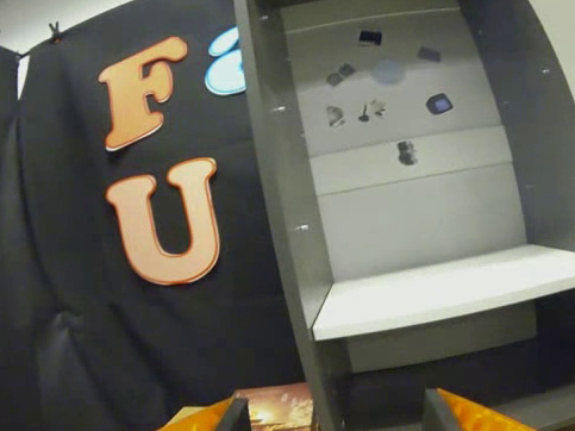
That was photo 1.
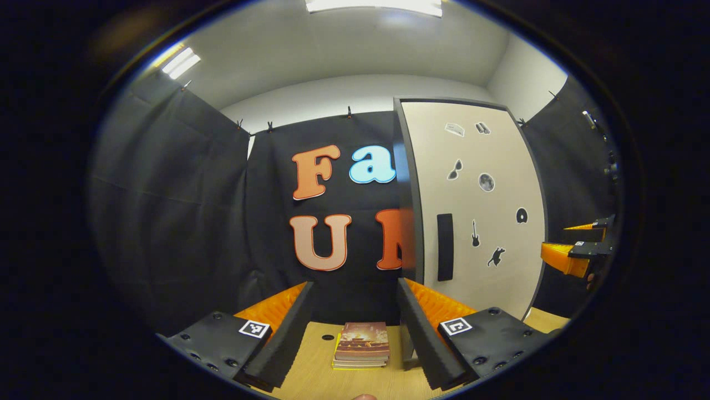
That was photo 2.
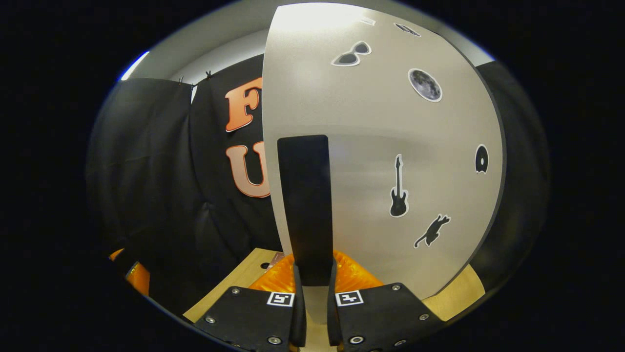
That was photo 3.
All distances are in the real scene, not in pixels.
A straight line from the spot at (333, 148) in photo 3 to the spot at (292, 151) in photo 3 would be 5.8 centimetres long.
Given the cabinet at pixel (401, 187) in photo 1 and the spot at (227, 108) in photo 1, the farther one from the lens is the spot at (227, 108) in photo 1.
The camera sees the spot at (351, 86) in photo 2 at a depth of 153.9 centimetres.
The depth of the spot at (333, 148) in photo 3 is 13.8 centimetres.
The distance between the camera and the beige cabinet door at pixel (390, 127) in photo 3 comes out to 12.9 centimetres.
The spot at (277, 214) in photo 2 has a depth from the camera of 85.4 centimetres.
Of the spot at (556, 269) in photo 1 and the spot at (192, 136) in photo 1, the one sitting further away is the spot at (192, 136) in photo 1.
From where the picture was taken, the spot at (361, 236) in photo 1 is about 64.4 centimetres away.
